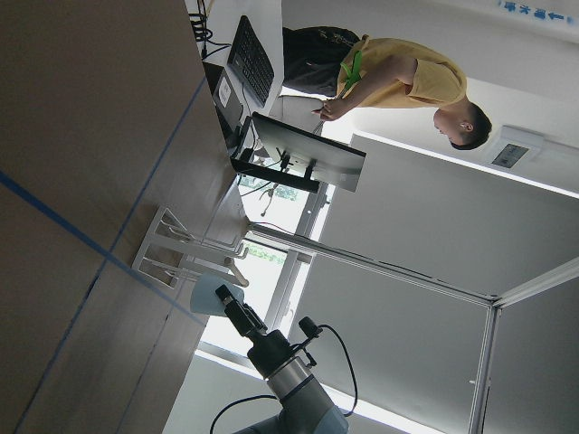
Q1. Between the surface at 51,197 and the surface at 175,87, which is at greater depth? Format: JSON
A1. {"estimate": "surface at 175,87"}

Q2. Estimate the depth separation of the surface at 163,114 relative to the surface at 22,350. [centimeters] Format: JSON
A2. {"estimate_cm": 17.2}

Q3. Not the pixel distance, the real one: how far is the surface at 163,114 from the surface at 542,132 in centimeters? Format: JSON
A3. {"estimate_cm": 241.1}

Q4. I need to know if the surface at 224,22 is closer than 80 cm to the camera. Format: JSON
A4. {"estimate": false}

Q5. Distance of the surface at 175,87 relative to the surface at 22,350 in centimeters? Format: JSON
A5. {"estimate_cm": 47.0}

